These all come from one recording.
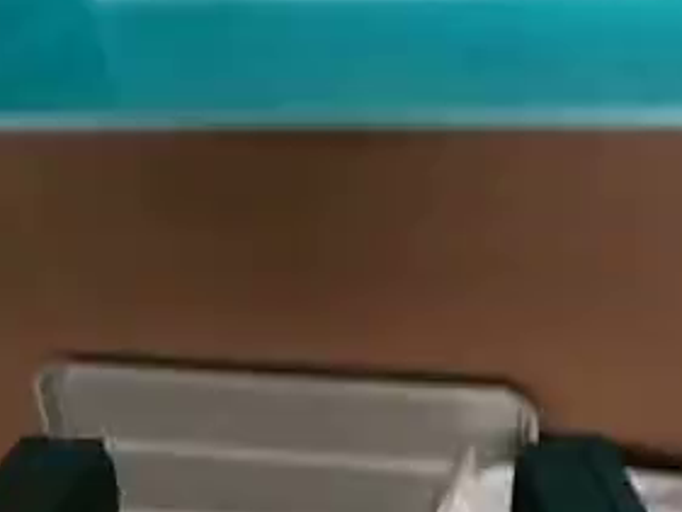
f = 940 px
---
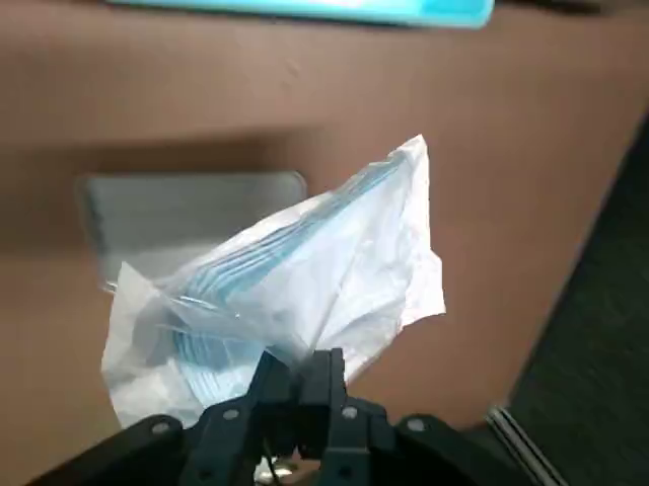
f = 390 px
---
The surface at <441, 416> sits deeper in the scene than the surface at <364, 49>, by 45.0 centimeters.
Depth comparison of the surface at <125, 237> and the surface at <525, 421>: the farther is the surface at <525, 421>.
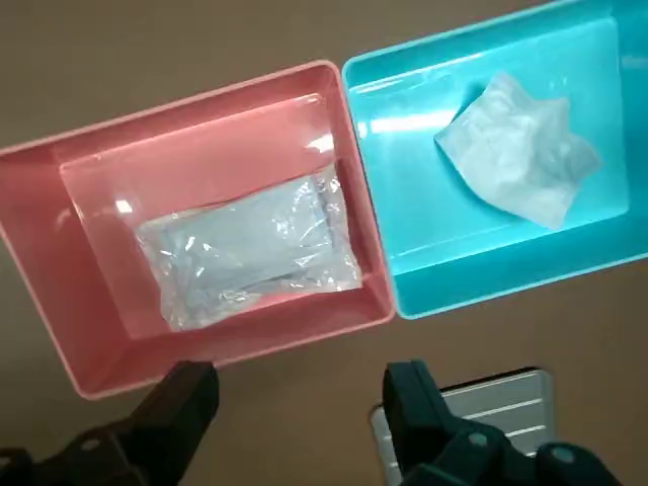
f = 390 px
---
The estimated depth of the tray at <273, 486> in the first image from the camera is 46.1 centimeters.
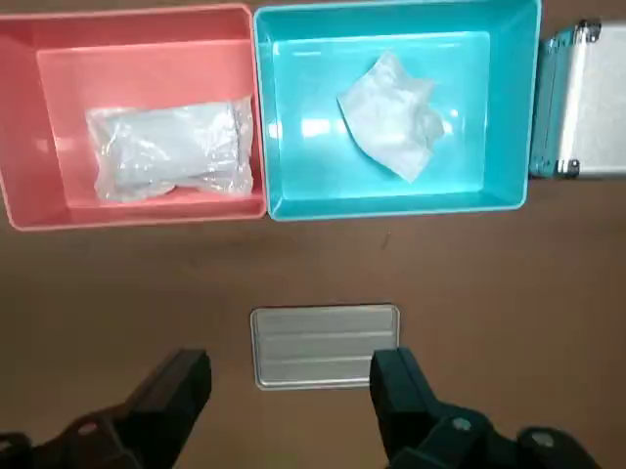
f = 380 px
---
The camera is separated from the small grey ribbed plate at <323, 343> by 61.6 centimeters.
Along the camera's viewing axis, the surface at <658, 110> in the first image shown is 26.6 centimeters out.
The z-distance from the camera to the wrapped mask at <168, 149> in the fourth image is 53.1 centimeters.
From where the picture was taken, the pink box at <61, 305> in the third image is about 38.2 centimeters away.
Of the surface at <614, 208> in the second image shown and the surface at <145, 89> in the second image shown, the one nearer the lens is the surface at <145, 89> in the second image shown.
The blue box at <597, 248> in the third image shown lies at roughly 39.8 centimeters from the camera.
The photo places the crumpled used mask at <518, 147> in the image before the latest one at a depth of 41.5 centimeters.
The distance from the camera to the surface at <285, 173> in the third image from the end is 46.4 centimeters.
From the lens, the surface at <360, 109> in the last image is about 52.5 centimeters away.
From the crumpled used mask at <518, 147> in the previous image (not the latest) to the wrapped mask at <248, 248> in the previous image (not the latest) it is 30.9 centimeters.
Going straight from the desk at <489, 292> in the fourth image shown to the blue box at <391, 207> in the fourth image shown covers 23.5 centimeters.
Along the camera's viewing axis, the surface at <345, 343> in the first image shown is 41.6 centimeters out.
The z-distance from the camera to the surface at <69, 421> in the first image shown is 46.6 centimeters.
